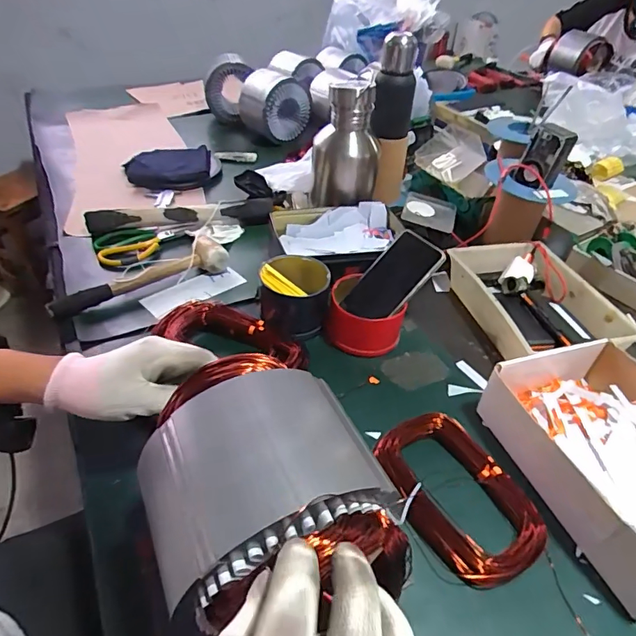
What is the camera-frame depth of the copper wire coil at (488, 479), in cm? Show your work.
Edges: (392, 428), (524, 571)
Physical size across the view: about 19.6 cm
Apparent size = sqrt((524 - 392)^2 + (571 - 428)^2) = 195 px
Focal length: about 460 px
Depth = focal length * physical size / apparent size = 460 * 19.6 / 195 = 46.2 cm
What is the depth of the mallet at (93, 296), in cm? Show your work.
Edges: (47, 306), (228, 253)
Physical size across the view: about 28.1 cm
Apparent size = sqrt((228 - 47)^2 + (306 - 253)^2) = 189 px
Depth = focal length * physical size / apparent size = 460 * 28.1 / 189 = 68.4 cm
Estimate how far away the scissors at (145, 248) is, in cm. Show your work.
Edges: (93, 249), (188, 229)
Physical size across the view: about 16.4 cm
Apparent size = sqrt((188 - 93)^2 + (249 - 229)^2) = 97 px
Depth = focal length * physical size / apparent size = 460 * 16.4 / 97 = 77.8 cm
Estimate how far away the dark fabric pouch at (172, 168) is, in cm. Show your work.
Edges: (125, 174), (220, 165)
Physical size across the view: about 21.3 cm
Apparent size = sqrt((220 - 125)^2 + (174 - 165)^2) = 95 px
Depth = focal length * physical size / apparent size = 460 * 21.3 / 95 = 103.1 cm
